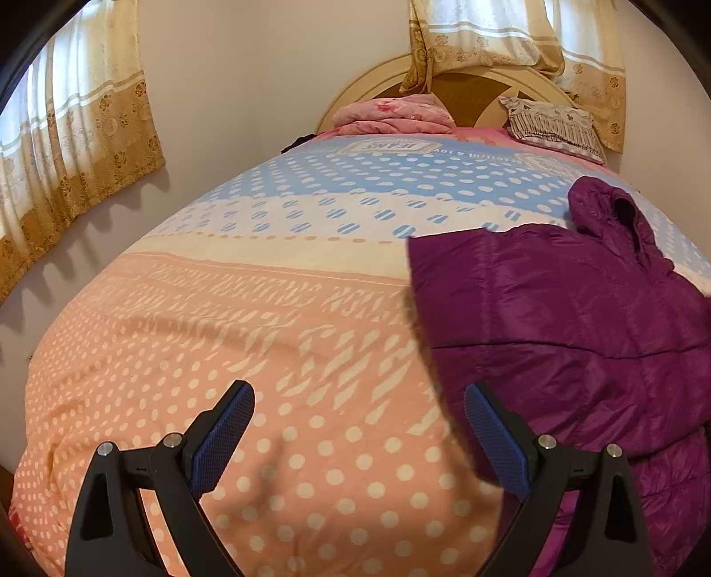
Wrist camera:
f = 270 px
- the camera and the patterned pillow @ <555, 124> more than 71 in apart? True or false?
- False.
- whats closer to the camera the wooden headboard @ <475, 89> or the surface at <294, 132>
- The wooden headboard @ <475, 89>.
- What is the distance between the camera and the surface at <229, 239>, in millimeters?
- 382 mm.
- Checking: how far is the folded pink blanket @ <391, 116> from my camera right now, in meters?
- 1.027 m.
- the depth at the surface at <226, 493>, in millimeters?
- 127 mm.
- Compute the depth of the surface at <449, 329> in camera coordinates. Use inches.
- 6.7 in.
